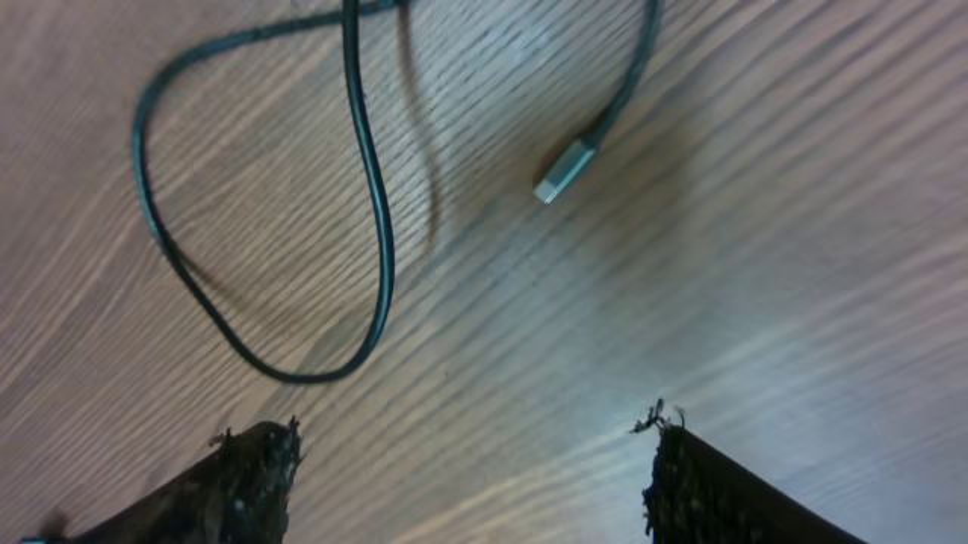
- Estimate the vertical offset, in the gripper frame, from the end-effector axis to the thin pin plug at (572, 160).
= 28 millimeters up
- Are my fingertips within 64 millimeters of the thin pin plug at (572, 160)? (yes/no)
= no
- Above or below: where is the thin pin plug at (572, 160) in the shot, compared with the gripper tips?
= above
